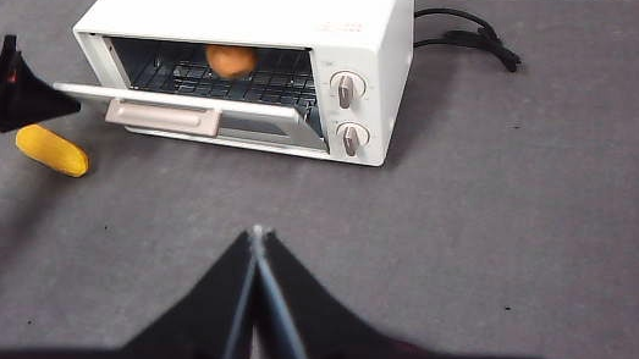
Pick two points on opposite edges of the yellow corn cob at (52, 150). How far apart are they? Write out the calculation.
True size ≈ 4.1 cm
Endpoints: (45, 164), (60, 137)
Size in the image = √((60 - 45)² + (164 - 137)²) = 31 px
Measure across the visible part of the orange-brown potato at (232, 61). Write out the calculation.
True size ≈ 5.6 cm
Endpoints: (208, 60), (256, 63)
Size in the image = √((256 - 208)² + (63 - 60)²) = 48 px
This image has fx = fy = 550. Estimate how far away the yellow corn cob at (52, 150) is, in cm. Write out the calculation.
Depth = focal length × true size / size in the image = 550 × 4.1 / 31 = 72.7 cm
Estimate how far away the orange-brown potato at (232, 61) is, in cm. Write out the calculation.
Depth = focal length × true size / size in the image = 550 × 5.6 / 48 = 64.2 cm
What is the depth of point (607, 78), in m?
0.71
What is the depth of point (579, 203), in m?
0.60
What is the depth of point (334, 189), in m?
0.67
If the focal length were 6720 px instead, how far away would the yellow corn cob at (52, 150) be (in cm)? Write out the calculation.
Depth = focal length × true size / size in the image = 6720 × 4.1 / 31 = 888.8 cm
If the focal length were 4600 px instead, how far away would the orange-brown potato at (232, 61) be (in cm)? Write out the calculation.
Depth = focal length × true size / size in the image = 4600 × 5.6 / 48 = 536.7 cm
